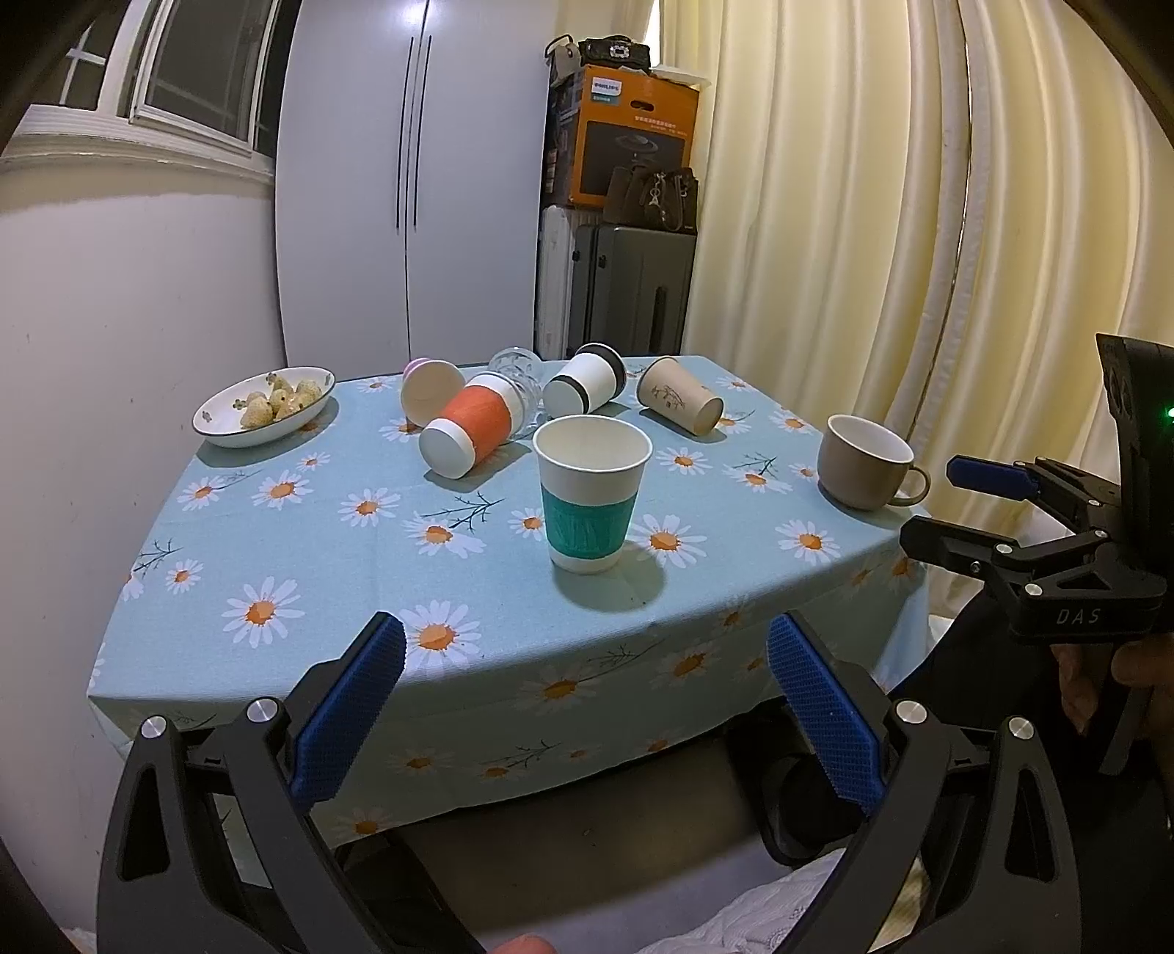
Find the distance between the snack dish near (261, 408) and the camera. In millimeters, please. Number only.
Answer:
427
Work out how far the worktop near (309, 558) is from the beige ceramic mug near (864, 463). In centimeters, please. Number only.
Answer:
47.9
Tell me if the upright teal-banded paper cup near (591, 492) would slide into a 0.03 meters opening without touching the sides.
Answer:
No.
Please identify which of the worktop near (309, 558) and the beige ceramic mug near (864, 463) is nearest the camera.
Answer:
worktop
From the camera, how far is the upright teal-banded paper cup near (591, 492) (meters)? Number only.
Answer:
0.265
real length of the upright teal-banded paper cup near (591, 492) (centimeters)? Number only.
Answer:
10.5
